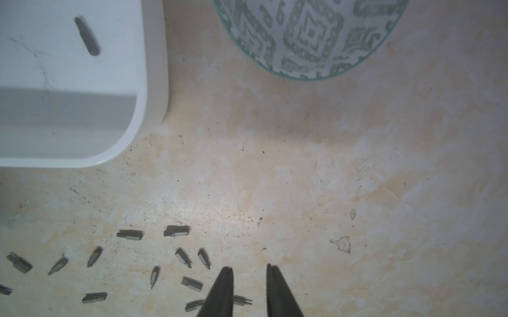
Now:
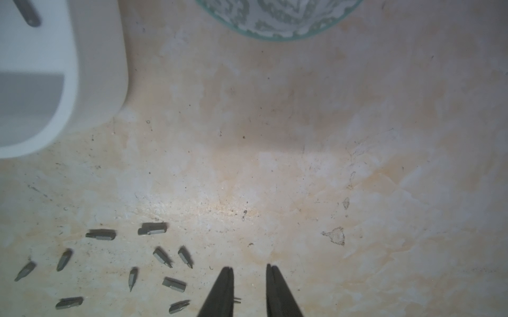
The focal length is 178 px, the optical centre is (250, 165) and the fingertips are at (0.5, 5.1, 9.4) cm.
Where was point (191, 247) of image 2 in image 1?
[210, 249]
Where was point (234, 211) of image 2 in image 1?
[250, 218]
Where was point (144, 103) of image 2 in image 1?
[178, 120]
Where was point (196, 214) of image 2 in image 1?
[216, 219]
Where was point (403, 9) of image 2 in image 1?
[406, 49]
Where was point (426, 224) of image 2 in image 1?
[426, 236]
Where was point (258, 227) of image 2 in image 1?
[272, 233]
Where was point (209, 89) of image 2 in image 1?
[236, 110]
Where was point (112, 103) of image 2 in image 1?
[154, 120]
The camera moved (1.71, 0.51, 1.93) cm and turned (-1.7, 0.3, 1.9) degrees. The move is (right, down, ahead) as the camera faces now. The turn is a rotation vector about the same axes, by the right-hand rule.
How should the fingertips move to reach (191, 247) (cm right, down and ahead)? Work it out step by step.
Same point in image 1: (210, 249)
Lens distortion: small
With the camera's turn undone = (210, 249) rotated by (1.7, -0.3, -1.9) degrees = (212, 244)
Parallax in x = 212 - 191 = 21 px
Pixels from centre = 212 - 250 = -38 px
Depth = (focal length · move right - pixels from centre · move ahead) / parallax = (178 · 1.71 - (-38) · 1.93) / 21 = (304.38 - (-73.34)) / 21 = 377.72 / 21 = 18.0 cm
Right of the camera ≈ -6.0 cm
Down from the camera ≈ 7.7 cm
Offset = (right, down, depth) - fingertips = (-6.0, 7.7, 18.0) - (0.5, 5.1, 9.4) = (-6.5, 2.6, 8.6) cm
Between the fingers? no
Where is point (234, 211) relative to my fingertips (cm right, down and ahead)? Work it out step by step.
Same point in image 1: (250, 218)
Lens distortion: small
With the camera's turn undone = (250, 218) rotated by (1.7, -0.3, -1.9) degrees = (251, 212)
Parallax in x = 251 - 234 = 17 px
Pixels from centre = 251 - 250 = 1 px
Depth = (focal length · move right - pixels from centre · move ahead) / parallax = (178 · 1.71 - 1 · 1.93) / 17 = (304.38 - 1.93) / 17 = 302.45 / 17 = 17.8 cm
Right of the camera ≈ -1.7 cm
Down from the camera ≈ 4.3 cm
Offset = (right, down, depth) - fingertips = (-1.7, 4.3, 17.8) - (0.5, 5.1, 9.4) = (-2.2, -0.8, 8.4) cm
Between the fingers? no
